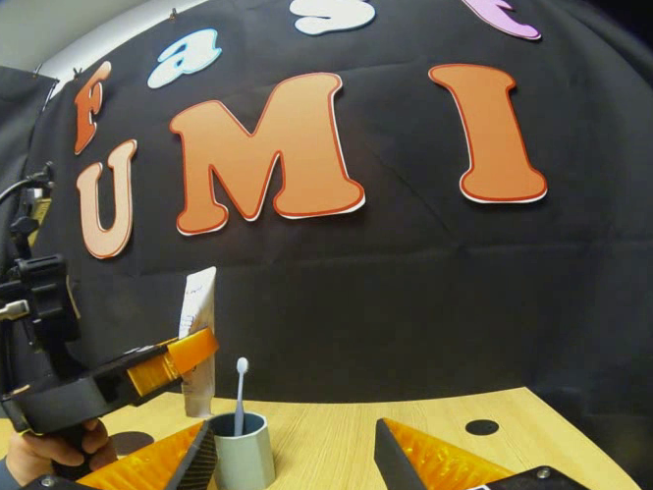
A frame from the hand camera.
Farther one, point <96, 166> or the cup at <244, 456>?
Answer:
point <96, 166>
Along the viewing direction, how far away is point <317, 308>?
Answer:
52.4 centimeters
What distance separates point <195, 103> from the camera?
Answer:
57.6 centimeters
